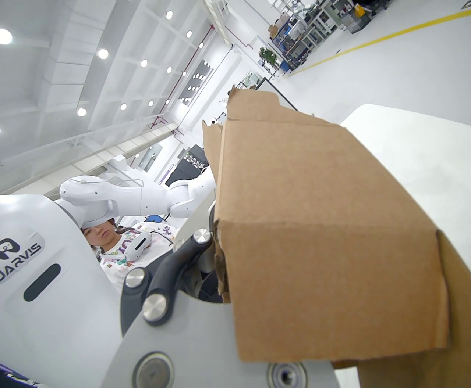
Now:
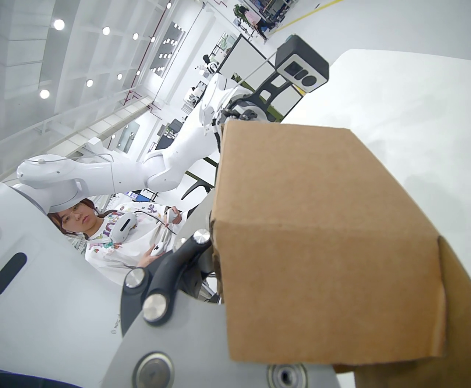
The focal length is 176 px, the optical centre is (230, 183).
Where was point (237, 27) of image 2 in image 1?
[261, 67]
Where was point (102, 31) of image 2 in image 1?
[140, 63]
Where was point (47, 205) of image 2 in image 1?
[81, 220]
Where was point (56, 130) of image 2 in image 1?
[86, 145]
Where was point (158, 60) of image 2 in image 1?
[186, 91]
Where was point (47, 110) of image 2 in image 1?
[82, 126]
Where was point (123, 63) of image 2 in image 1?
[155, 92]
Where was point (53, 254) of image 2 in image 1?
[82, 268]
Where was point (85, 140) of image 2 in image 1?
[111, 157]
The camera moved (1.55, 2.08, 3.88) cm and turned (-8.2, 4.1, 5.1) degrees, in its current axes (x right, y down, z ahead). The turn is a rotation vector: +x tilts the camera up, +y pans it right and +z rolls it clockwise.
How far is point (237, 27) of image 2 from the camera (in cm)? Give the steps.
Match in image 1: (261, 67)
Lens distortion: too large to triangulate
Estimated depth ≈ 418.5 cm
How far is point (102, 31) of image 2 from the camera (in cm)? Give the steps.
Match in image 1: (140, 63)
Lens distortion: too large to triangulate
Estimated depth ≈ 371.3 cm
